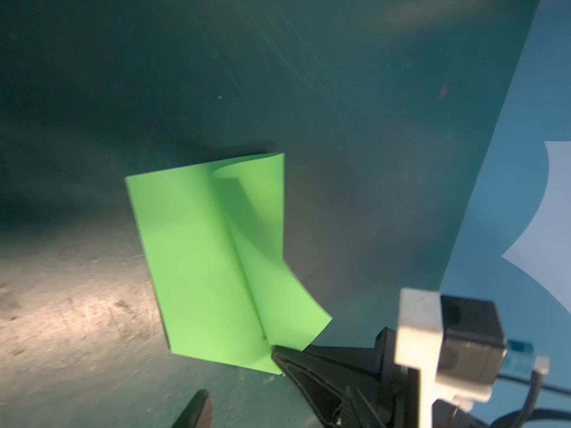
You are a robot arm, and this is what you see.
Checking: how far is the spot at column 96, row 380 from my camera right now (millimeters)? 142 mm.
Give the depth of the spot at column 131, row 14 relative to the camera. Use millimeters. 115 mm.
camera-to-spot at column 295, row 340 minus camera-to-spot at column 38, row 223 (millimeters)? 99 mm.
